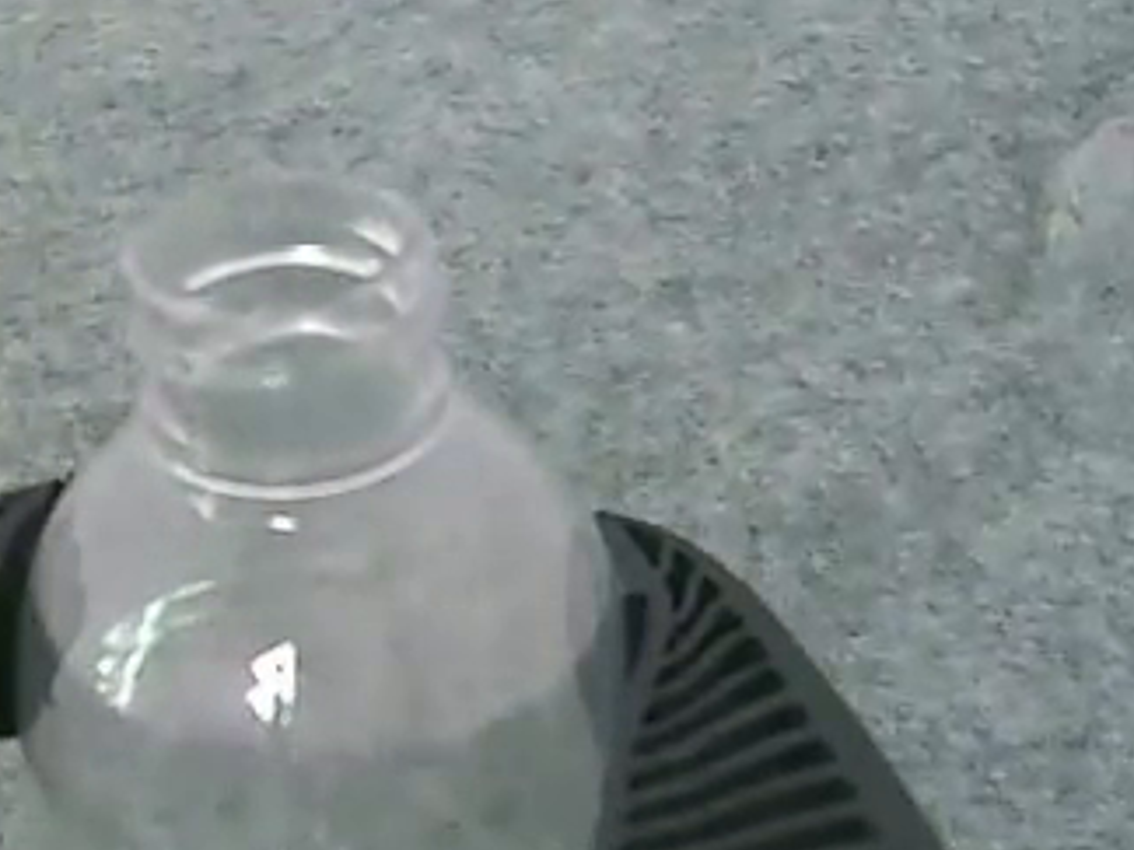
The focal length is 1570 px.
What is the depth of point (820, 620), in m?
0.249
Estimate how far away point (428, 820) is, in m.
0.113
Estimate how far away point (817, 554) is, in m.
0.257
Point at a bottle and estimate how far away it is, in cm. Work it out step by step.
Pixel: (323, 638)
Edges: (26, 615), (610, 615)
Size in pixels = 610 − 26 = 584 px
Real size ≈ 4.3 cm
Depth = focal length × real size / size in pixels = 1570 × 4.3 / 584 = 11.6 cm
